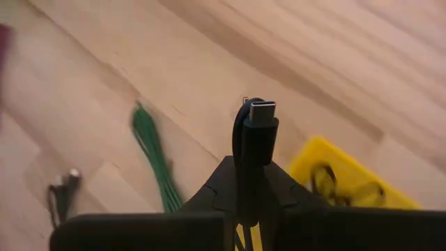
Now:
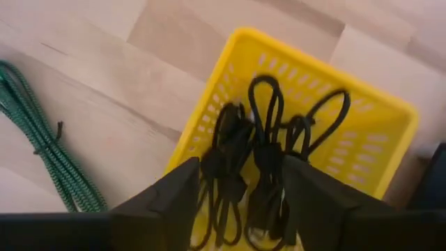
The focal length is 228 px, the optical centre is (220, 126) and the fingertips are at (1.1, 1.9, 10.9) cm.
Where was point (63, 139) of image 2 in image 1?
[171, 173]
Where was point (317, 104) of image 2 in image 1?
[359, 189]
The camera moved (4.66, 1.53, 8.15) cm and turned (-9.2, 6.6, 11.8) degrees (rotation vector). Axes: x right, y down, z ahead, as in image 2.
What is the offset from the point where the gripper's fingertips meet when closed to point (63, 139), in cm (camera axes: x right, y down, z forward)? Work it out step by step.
Same point in image 1: (171, 173)
Lens distortion: small
Corrected for the turn = (171, 173) rotated by (9.2, -6.6, -11.8) degrees = (151, 149)
Disparity in x = 151 − 63 = 88 px
Pixels from centre = 151 − 220 = -69 px
Depth = (focal length × move right − pixels from centre × move ahead) / disparity = (228 × 4.66 − (-69) × 8.15) / 88 = (1062.48 − (-562.35)) / 88 = 1624.83 / 88 = 18.5 cm
Right of the camera ≈ -13.0 cm
Down from the camera ≈ 1.0 cm
Offset = (right, down, depth) − fingertips = (-13.0, 1.0, 18.5) − (1.1, 1.9, 10.9) = (-14.1, -0.9, 7.6) cm
Would the fingertips close on that exact spot? no
